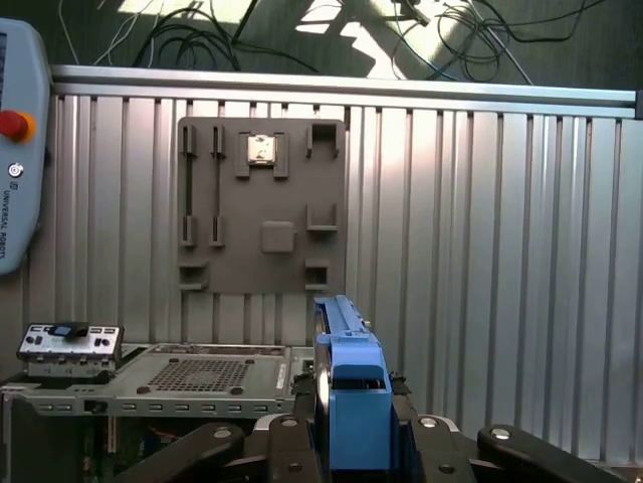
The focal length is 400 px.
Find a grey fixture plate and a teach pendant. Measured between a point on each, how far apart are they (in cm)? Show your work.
Grey fixture plate: pixel (262, 206), depth ≈ 49.5 cm
Teach pendant: pixel (15, 151), depth ≈ 45.5 cm
Gap across the image ≈ 28.8 cm
Depth gap = 49.5 - 45.5 = 4.0 cm
Distance = √(gap across the image² + depth gap²) = √(28.8² + 4.0²) = 29.1 cm
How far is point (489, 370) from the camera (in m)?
0.517
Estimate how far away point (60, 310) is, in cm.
49.8
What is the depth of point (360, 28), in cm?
133.7
